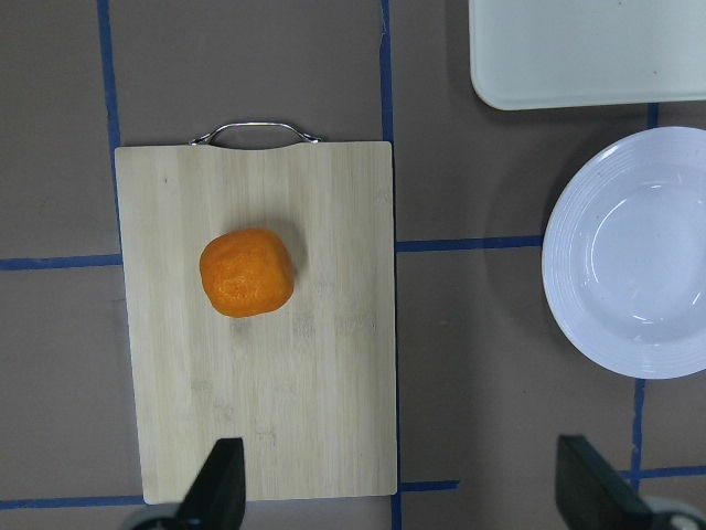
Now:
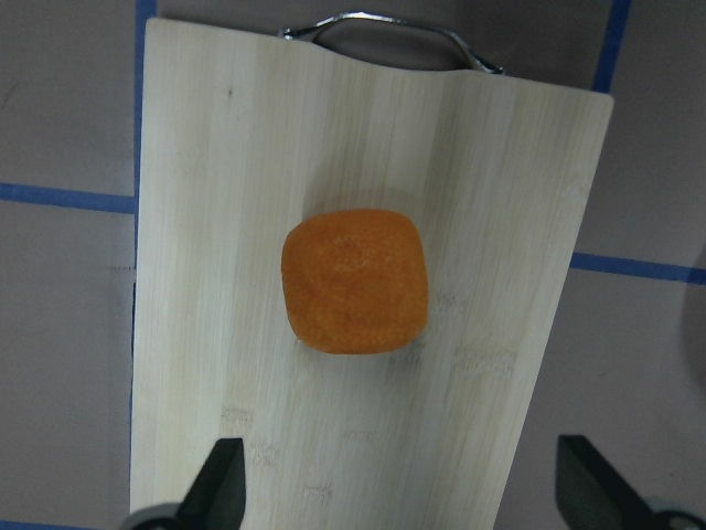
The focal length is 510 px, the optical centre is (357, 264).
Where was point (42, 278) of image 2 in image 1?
[77, 315]
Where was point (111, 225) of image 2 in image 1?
[109, 273]
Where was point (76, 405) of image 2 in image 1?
[101, 393]
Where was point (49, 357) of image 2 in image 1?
[83, 363]
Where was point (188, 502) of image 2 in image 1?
on the gripper
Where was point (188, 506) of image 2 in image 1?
on the gripper
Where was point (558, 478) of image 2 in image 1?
on the gripper
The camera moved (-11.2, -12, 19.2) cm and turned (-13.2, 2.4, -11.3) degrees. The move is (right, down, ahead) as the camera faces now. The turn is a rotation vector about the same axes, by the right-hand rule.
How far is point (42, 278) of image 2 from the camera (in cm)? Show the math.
In image 1: (77, 315)
Lens distortion: small
Without the rotation = (77, 315) rotated by (13.2, -2.4, 11.3) degrees = (51, 137)
Disparity in y = 137 - 278 = -141 px
Pixels from centre = 137 - 264 = -127 px
Depth = (focal length * move down - pixels from centre * move ahead) / disparity = (510 * (-12) - (-127) * 19.2) / (-141) = (-6120 - (-2438.4)) / (-141) = -3681.6 / (-141) = 26.1 cm
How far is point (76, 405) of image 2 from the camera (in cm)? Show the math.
In image 1: (101, 393)
Lens distortion: small
Without the rotation = (101, 393) rotated by (13.2, -2.4, 11.3) degrees = (70, 221)
Disparity in y = 221 - 405 = -184 px
Pixels from centre = 221 - 264 = -43 px
Depth = (focal length * move down - pixels from centre * move ahead) / disparity = (510 * (-12) - (-43) * 19.2) / (-184) = (-6120 - (-825.6)) / (-184) = -5294.4 / (-184) = 28.8 cm
